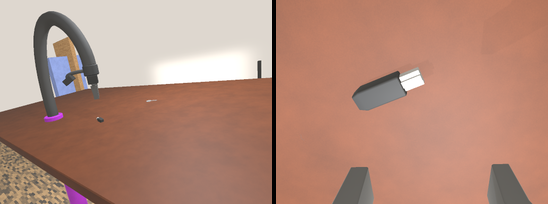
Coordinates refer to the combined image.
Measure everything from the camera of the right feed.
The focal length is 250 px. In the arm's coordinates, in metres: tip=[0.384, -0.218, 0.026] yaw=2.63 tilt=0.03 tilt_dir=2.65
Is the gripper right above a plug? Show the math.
Plug: at (386, 89)
Going straight down, the gripper lands at: (425, 92)
Error right in the picture ≈ -0.028 m
Error up in the picture ≈ 0.009 m
Picture right, in the arm's axes = (cos(yaw), sin(yaw)) = (cos(2.63), sin(2.63)) = (-0.872, 0.490)
Picture up, in the arm's axes = (-sin(yaw), cos(yaw)) = (-0.490, -0.872)
Move = error right · picture right + error up · picture up = -0.028 · (-0.872, 0.490) + 0.009 · (-0.490, -0.872) = (0.020, -0.022) m
Goal = tip + move = (0.384, -0.218) + (0.020, -0.022) = (0.404, -0.240) m
Length of the move = √(0.020² + (-0.022)²) = 0.030 m
Lined up (within 0.02 m)? 0.030 ≥ 0.02, so no
